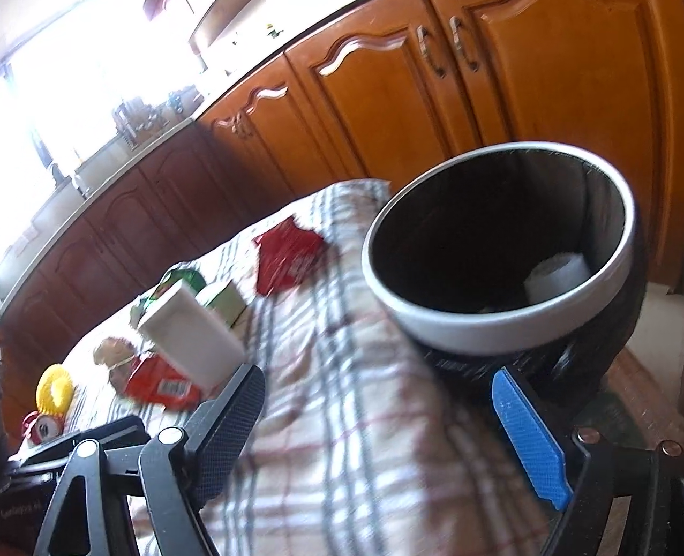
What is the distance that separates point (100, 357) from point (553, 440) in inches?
18.07

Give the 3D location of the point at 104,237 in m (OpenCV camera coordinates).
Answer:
(-1.123, -0.188, 1.251)

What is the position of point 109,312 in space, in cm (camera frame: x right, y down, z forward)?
(-113.9, 16.4, 130.7)

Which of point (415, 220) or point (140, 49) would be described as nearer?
point (415, 220)

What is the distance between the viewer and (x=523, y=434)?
7.9cm

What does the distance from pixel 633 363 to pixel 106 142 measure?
2.340 metres

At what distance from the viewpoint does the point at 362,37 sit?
1.872ft

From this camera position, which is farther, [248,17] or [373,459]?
[248,17]

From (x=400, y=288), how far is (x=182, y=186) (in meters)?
1.528

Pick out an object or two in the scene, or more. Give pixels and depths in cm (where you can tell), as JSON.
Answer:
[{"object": "white box", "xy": [193, 338], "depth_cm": 22.6}, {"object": "red can", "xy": [42, 428]}, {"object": "bin", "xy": [502, 254], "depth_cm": 30.4}, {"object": "white roll", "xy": [556, 274], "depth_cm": 24.5}]

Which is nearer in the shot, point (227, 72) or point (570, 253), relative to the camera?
point (570, 253)

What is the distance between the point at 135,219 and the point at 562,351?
5.425 feet

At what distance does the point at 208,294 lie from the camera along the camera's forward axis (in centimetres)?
31.3

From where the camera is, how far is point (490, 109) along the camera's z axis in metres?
0.522

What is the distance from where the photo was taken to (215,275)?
42.2 centimetres

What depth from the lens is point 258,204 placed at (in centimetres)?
157.6

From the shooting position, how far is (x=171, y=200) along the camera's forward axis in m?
1.426

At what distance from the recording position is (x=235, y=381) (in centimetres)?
10.5
